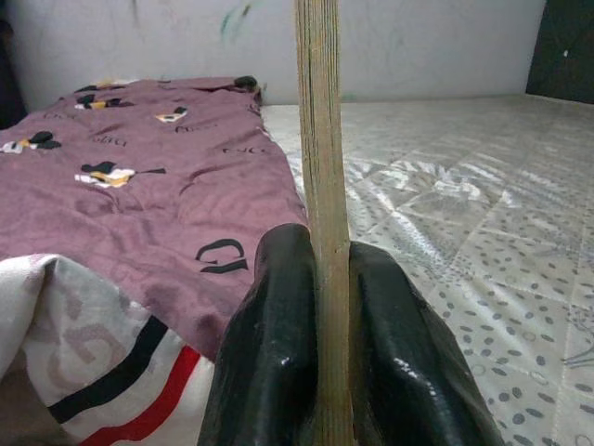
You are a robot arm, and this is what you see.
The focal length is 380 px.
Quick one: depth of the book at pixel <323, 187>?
I'd estimate 8.5 centimeters.
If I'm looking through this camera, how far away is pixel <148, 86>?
I'd estimate 122.0 centimeters.
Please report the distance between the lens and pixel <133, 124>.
Around 89.8 centimeters.
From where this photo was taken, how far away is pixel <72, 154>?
That's 68.2 centimeters.
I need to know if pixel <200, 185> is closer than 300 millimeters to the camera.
No.
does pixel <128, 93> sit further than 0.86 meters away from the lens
Yes.
